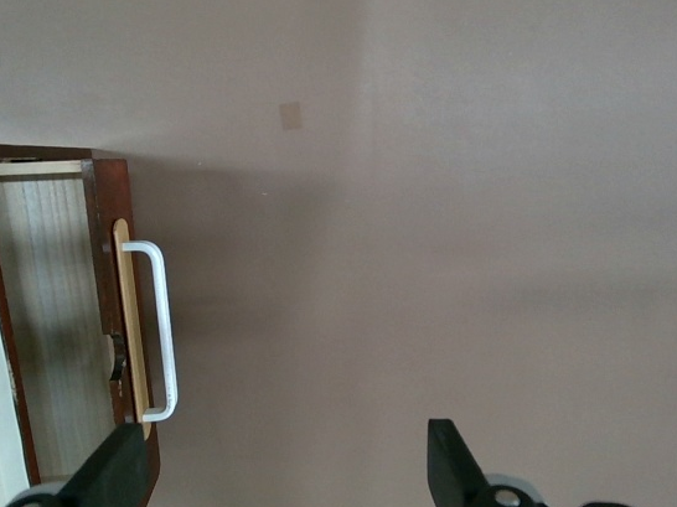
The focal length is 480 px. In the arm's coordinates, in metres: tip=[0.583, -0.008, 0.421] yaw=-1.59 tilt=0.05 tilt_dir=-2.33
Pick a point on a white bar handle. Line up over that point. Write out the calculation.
White bar handle: pixel (156, 413)
Where the gripper would land: (293, 226)
Offset right in the picture ≈ -0.128 m
Offset up in the picture ≈ -0.150 m
Picture right, in the arm's axes = (cos(yaw), sin(yaw)) = (cos(-1.59), sin(-1.59)) = (-0.019, -1.000)
Picture up, in the arm's axes = (-sin(yaw), cos(yaw)) = (1.000, -0.019)
Move = offset right · picture right + offset up · picture up = -0.128 · (-0.019, -1.000) + (-0.150) · (1.000, -0.019) = (-0.148, 0.131) m
New position = tip + move = (0.583, -0.008) + (-0.148, 0.131) = (0.435, 0.123) m
Length of the move = √((-0.148)² + 0.131²) = 0.198 m
Already lined up (within 0.02 m)? 0.198 ≥ 0.02, so no
